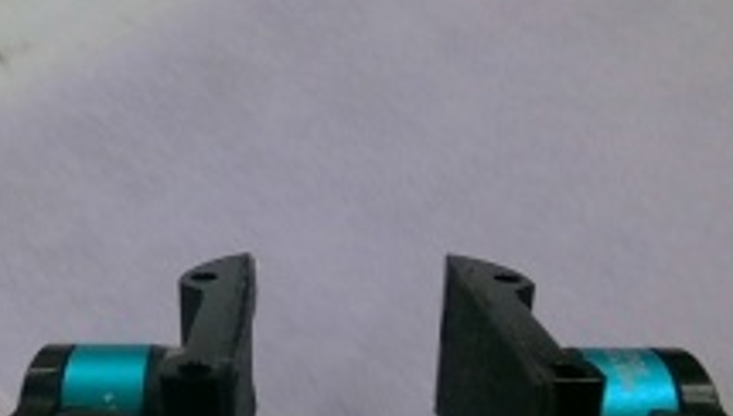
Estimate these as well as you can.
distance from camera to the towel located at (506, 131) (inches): 9.2
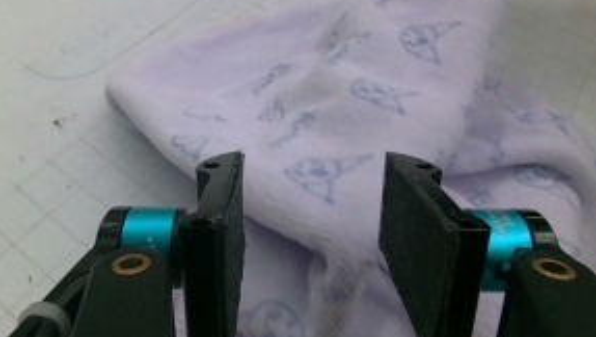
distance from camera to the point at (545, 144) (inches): 8.6
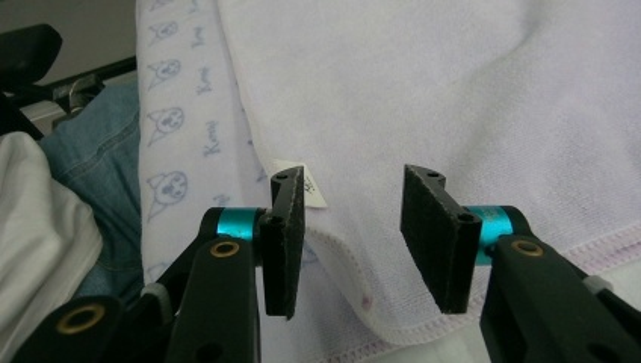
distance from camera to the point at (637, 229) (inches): 4.8
